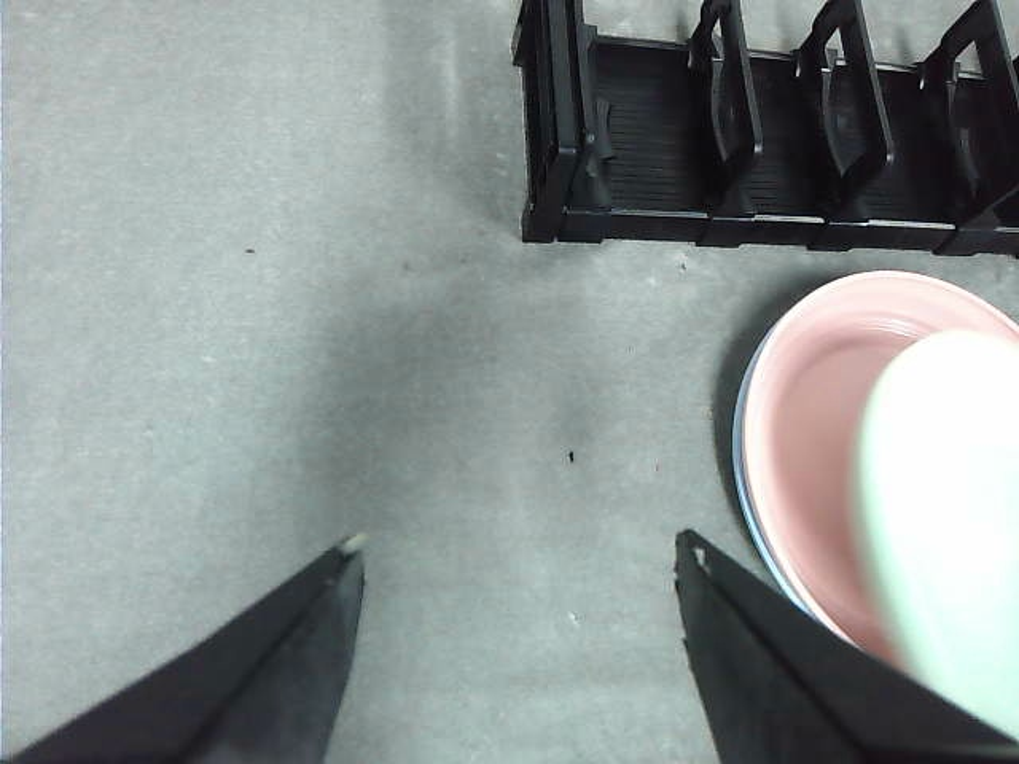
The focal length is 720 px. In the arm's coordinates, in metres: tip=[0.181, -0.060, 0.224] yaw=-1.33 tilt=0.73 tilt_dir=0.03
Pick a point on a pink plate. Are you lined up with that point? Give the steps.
Pink plate: at (822, 358)
Spot straight below the gripper: (441, 615)
Error right in the image ≈ 0.194 m
Error up in the image ≈ 0.126 m
Image right, in the arm's axes = (cos(yaw), sin(yaw)) = (cos(-1.33), sin(-1.33)) = (0.238, -0.971)
Image up, in the arm's axes = (-sin(yaw), cos(yaw)) = (0.971, 0.238)
Move = error right · image right + error up · image up = 0.194 · (0.238, -0.971) + 0.126 · (0.971, 0.238) = (0.169, -0.158) m
New position = tip + move = (0.181, -0.060) + (0.169, -0.158) = (0.350, -0.218) m
Length of the move = √(0.169² + (-0.158)²) = 0.231 m
Lined up (within 0.02 m)? 0.231 ≥ 0.02, so no
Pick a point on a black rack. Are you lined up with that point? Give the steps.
Black rack: at (706, 139)
Spot straight below the gripper: (441, 615)
Error right in the image ≈ 0.132 m
Error up in the image ≈ 0.241 m
Image right, in the arm's axes = (cos(yaw), sin(yaw)) = (cos(-1.33), sin(-1.33)) = (0.238, -0.971)
Image up, in the arm's axes = (-sin(yaw), cos(yaw)) = (0.971, 0.238)
Move = error right · image right + error up · image up = 0.132 · (0.238, -0.971) + 0.241 · (0.971, 0.238) = (0.265, -0.071) m
New position = tip + move = (0.181, -0.060) + (0.265, -0.071) = (0.446, -0.131) m
Length of the move = √(0.265² + (-0.071)²) = 0.274 m
Lined up (within 0.02 m)? 0.274 ≥ 0.02, so no
